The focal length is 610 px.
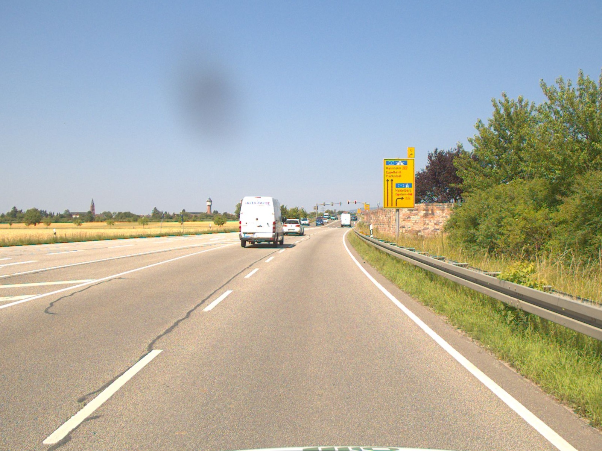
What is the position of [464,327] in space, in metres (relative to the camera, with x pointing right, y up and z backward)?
(2.39, -1.43, -8.83)

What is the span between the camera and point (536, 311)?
7.15m

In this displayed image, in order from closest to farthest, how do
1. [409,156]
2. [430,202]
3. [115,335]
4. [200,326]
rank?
[115,335]
[200,326]
[409,156]
[430,202]

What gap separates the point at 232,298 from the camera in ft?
39.2

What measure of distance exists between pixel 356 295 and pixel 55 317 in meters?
5.75

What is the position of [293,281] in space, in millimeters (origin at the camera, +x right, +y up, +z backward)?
(-179, -1355, -15358)

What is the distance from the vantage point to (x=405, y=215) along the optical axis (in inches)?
1602

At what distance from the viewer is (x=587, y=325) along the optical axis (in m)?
5.92

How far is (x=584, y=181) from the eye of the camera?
53.7ft

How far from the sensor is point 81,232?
49414 mm

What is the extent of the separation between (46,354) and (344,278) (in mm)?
10241

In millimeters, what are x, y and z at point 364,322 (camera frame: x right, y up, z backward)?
(979, -1425, -9317)

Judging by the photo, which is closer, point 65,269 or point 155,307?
point 155,307

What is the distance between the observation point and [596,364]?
5.71 meters

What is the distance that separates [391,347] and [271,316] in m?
2.93

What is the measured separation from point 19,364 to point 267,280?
906 cm

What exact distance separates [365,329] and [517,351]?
246cm

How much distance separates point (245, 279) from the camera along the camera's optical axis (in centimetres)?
1580

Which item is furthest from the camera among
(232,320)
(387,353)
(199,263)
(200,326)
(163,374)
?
(199,263)

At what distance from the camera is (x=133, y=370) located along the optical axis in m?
6.21

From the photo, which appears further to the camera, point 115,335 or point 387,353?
point 115,335

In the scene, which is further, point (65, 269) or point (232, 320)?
point (65, 269)

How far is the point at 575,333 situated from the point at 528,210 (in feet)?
44.5
